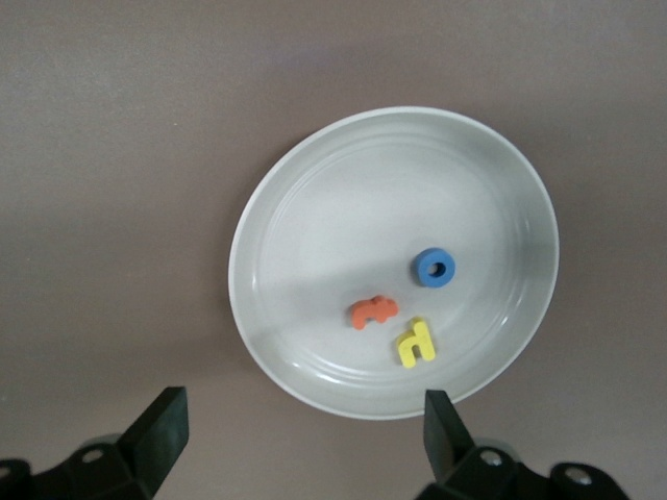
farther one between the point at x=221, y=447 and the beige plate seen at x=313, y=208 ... point at x=221, y=447
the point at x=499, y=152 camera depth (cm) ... 22.3
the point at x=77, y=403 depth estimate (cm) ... 27.4
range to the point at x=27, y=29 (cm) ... 20.4
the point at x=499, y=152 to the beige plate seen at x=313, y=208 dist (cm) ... 11.0
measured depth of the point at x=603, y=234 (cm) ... 26.9
